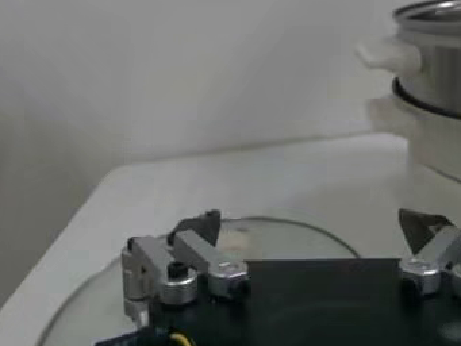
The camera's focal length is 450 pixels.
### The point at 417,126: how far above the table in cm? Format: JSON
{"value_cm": 13.2}

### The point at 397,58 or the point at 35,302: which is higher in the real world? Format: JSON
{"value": "point at 397,58"}

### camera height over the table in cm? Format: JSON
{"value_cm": 27.2}

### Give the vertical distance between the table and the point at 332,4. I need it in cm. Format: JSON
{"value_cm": 21.2}

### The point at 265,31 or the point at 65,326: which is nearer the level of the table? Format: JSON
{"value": "point at 65,326"}

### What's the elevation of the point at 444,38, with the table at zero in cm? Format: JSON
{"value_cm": 20.9}

